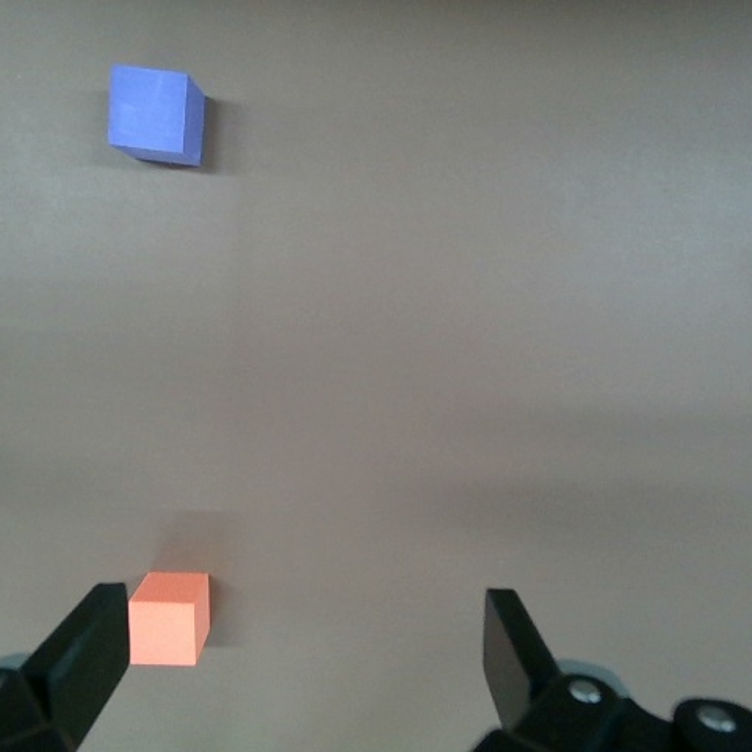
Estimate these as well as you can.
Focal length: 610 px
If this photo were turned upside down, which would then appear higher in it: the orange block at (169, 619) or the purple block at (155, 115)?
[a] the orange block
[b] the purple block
a
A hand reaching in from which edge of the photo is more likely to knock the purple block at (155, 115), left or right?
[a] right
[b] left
b
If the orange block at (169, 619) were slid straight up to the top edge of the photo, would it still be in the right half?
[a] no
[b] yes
a
